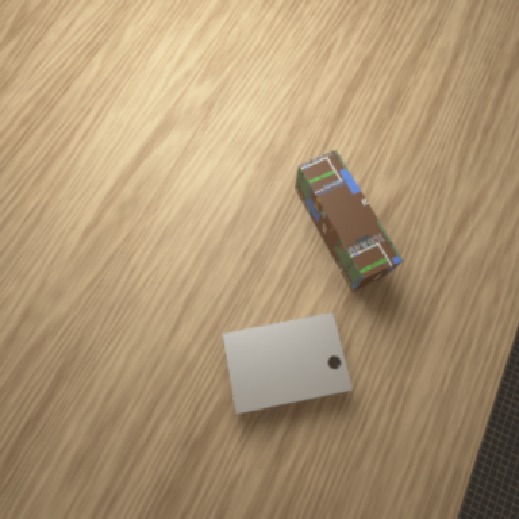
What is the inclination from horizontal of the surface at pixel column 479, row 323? Around 0 degrees
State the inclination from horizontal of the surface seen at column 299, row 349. Around 0 degrees
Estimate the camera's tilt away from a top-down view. Around 18 degrees
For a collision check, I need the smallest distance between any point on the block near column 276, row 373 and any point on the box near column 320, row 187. Around 5.3 centimetres
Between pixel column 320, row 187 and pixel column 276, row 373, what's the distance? Around 28.8 centimetres
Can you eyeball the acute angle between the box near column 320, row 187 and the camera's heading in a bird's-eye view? Around 25 degrees
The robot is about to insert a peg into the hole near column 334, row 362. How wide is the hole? Around 2.0 centimetres
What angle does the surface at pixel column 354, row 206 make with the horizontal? Around 0 degrees
